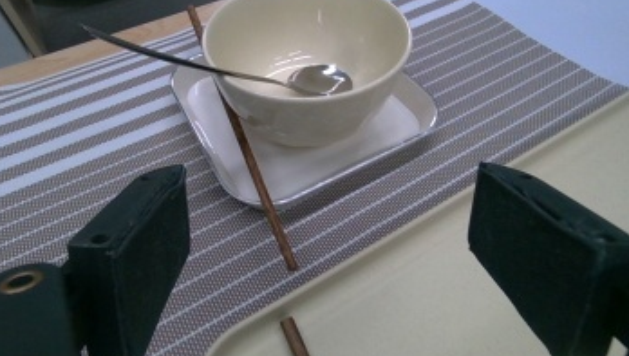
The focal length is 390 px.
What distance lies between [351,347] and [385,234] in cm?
6.5

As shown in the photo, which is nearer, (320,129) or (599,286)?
(599,286)

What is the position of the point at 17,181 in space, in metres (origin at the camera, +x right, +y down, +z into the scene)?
(-0.193, 0.003, 0.241)

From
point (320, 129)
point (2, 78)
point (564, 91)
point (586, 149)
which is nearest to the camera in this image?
point (320, 129)

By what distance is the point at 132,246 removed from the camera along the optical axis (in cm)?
6.8

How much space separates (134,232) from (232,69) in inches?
7.68

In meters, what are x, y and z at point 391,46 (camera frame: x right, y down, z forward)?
(0.047, -0.082, 0.244)

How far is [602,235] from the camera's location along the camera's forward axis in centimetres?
7.0

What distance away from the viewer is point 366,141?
0.262 m

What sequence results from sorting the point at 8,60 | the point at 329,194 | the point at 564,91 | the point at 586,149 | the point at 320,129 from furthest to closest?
the point at 8,60, the point at 564,91, the point at 586,149, the point at 329,194, the point at 320,129

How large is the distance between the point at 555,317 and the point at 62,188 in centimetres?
26.2

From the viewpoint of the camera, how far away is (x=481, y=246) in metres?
0.099

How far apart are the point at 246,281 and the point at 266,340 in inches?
1.31

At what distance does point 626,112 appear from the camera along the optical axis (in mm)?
282

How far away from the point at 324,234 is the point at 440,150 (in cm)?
9.9

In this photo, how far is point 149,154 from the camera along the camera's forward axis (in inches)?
10.09

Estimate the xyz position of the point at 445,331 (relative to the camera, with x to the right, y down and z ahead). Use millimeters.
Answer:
(62, 73, 192)

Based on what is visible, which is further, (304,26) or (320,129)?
(304,26)

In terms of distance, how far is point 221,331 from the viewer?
0.190m

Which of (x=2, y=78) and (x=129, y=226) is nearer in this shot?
(x=129, y=226)

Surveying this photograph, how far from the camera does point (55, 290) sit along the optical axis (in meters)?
0.058

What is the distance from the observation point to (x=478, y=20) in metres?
0.356

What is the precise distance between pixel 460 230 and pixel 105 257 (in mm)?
199
